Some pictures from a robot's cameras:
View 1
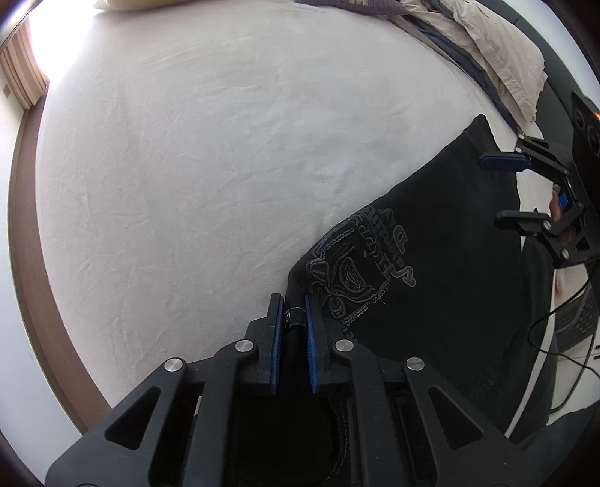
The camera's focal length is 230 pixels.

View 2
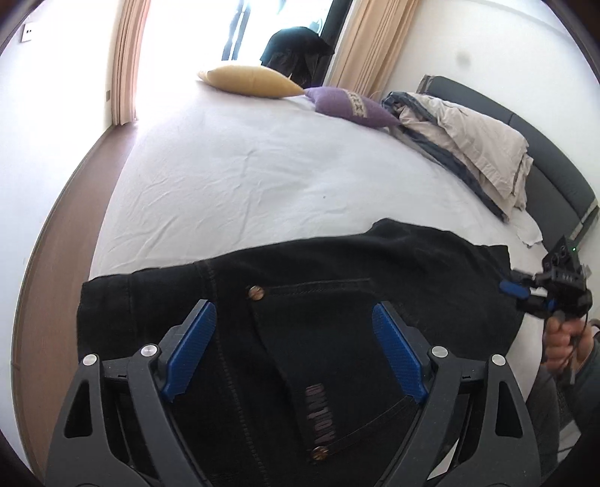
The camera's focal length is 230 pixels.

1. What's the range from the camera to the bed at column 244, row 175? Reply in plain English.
12.2in.
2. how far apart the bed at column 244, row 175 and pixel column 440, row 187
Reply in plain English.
Just about 24.3in.
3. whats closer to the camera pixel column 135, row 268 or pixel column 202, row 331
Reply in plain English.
That would be pixel column 202, row 331.
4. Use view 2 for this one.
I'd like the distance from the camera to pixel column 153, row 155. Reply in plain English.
About 11.4in.
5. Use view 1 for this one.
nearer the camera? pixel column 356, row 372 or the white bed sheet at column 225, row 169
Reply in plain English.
Should be pixel column 356, row 372.
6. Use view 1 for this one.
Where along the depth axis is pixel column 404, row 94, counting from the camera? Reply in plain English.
11.0in from the camera.
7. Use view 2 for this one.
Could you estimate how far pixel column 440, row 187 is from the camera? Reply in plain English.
Estimated at 23.8in.
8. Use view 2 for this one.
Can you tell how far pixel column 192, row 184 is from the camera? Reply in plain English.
Estimated at 10.5in.
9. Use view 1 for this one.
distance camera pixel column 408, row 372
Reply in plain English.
I'd estimate 2.5in.
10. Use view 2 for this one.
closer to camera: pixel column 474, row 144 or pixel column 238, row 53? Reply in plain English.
Should be pixel column 474, row 144.
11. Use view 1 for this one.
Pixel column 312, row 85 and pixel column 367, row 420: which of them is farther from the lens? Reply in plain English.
Pixel column 312, row 85 is the farther one.
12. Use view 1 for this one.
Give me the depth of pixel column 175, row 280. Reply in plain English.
Approximately 5.5in.
